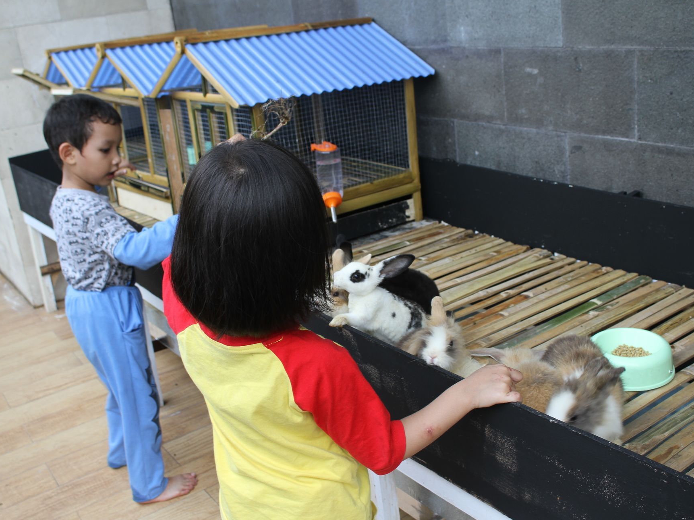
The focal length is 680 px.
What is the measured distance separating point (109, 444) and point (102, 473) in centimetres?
12

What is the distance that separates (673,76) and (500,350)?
1.16 metres

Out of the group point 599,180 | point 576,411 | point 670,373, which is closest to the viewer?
point 576,411

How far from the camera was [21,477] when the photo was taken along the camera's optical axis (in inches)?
104

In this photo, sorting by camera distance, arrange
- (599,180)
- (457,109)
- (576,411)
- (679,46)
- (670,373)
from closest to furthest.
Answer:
(576,411) < (670,373) < (679,46) < (599,180) < (457,109)

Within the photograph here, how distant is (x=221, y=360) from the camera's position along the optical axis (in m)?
1.10

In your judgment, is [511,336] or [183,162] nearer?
[511,336]

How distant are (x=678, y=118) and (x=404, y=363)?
1.45 metres

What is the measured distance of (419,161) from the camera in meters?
3.21

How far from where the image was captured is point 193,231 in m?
1.01

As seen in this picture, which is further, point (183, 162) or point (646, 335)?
point (183, 162)

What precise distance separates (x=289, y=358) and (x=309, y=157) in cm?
207

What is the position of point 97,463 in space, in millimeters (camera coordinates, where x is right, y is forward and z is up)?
(-985, 2689, -804)

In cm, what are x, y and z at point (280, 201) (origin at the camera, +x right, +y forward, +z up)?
(-10, 98, 8)

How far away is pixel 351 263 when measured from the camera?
6.20 ft

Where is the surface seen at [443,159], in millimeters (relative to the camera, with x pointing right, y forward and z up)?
(449, 3176, 469)

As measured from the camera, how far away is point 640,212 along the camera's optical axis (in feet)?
7.76

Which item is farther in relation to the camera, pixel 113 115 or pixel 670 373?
pixel 113 115

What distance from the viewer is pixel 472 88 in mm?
2981

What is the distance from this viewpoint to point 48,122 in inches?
83.4

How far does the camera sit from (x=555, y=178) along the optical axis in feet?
9.14

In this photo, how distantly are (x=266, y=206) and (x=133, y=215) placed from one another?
2.62 m

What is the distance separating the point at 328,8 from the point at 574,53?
1539mm
